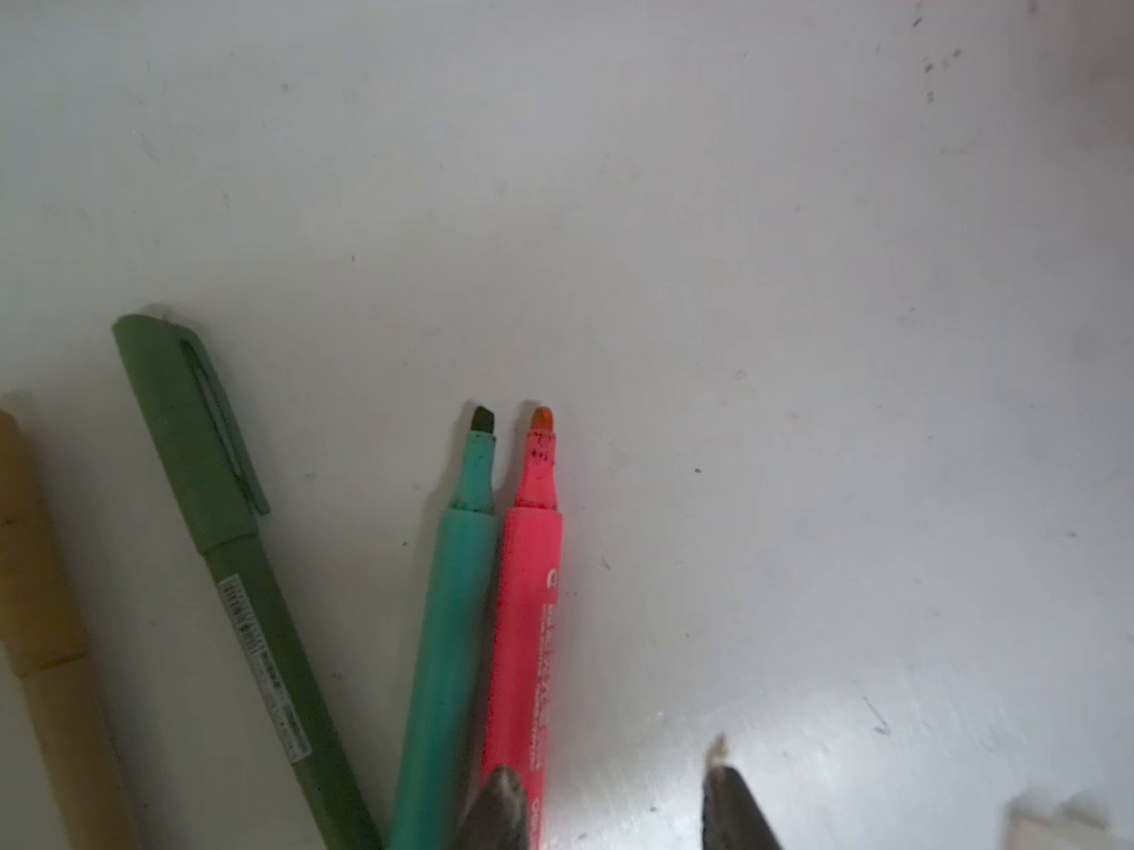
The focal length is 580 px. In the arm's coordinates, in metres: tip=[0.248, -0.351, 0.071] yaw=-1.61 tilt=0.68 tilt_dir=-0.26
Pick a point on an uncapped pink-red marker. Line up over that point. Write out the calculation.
Uncapped pink-red marker: at (531, 638)
Where the gripper would land: (579, 722)
Gap right in the picture ≈ -0.014 m
Gap up in the picture ≈ 0.020 m
Picture right, in the arm's axes = (cos(yaw), sin(yaw)) = (cos(-1.61), sin(-1.61)) = (-0.039, -0.999)
Picture up, in the arm's axes = (-sin(yaw), cos(yaw)) = (0.999, -0.039)
Move = gap right × picture right + gap up × picture up = -0.014 × (-0.039, -0.999) + 0.020 × (0.999, -0.039) = (0.021, 0.013) m
New position = tip + move = (0.248, -0.351) + (0.021, 0.013) = (0.269, -0.338) m
Length of the move = √(0.021² + 0.013²) = 0.025 m
Lined up to begin with (within 0.02 m)? 0.025 ≥ 0.02, so no
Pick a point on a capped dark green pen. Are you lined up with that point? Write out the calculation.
Capped dark green pen: at (237, 583)
Where the gripper would land: (579, 722)
Gap right in the picture ≈ -0.081 m
Gap up in the picture ≈ 0.033 m
Picture right, in the arm's axes = (cos(yaw), sin(yaw)) = (cos(-1.61), sin(-1.61)) = (-0.039, -0.999)
Picture up, in the arm's axes = (-sin(yaw), cos(yaw)) = (0.999, -0.039)
Move = gap right × picture right + gap up × picture up = -0.081 × (-0.039, -0.999) + 0.033 × (0.999, -0.039) = (0.036, 0.080) m
New position = tip + move = (0.248, -0.351) + (0.036, 0.080) = (0.284, -0.271) m
Length of the move = √(0.036² + 0.080²) = 0.088 m
Lined up (within 0.02 m)? 0.088 ≥ 0.02, so no
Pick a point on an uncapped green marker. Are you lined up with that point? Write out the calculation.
Uncapped green marker: at (444, 672)
Where the gripper would land: (579, 722)
Gap right in the picture ≈ -0.034 m
Gap up in the picture ≈ 0.013 m
Picture right, in the arm's axes = (cos(yaw), sin(yaw)) = (cos(-1.61), sin(-1.61)) = (-0.039, -0.999)
Picture up, in the arm's axes = (-sin(yaw), cos(yaw)) = (0.999, -0.039)
Move = gap right × picture right + gap up × picture up = -0.034 × (-0.039, -0.999) + 0.013 × (0.999, -0.039) = (0.014, 0.033) m
New position = tip + move = (0.248, -0.351) + (0.014, 0.033) = (0.262, -0.318) m
Length of the move = √(0.014² + 0.033²) = 0.036 m
Lined up (within 0.02 m)? 0.036 ≥ 0.02, so no
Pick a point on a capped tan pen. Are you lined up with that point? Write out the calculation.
Capped tan pen: at (30, 655)
Where the gripper would land: (579, 722)
Gap right in the picture ≈ -0.122 m
Gap up in the picture ≈ 0.018 m
Picture right, in the arm's axes = (cos(yaw), sin(yaw)) = (cos(-1.61), sin(-1.61)) = (-0.039, -0.999)
Picture up, in the arm's axes = (-sin(yaw), cos(yaw)) = (0.999, -0.039)
Move = gap right × picture right + gap up × picture up = -0.122 × (-0.039, -0.999) + 0.018 × (0.999, -0.039) = (0.023, 0.121) m
New position = tip + move = (0.248, -0.351) + (0.023, 0.121) = (0.271, -0.230) m
Length of the move = √(0.023² + 0.121²) = 0.123 m
Lined up (within 0.02 m)? 0.123 ≥ 0.02, so no
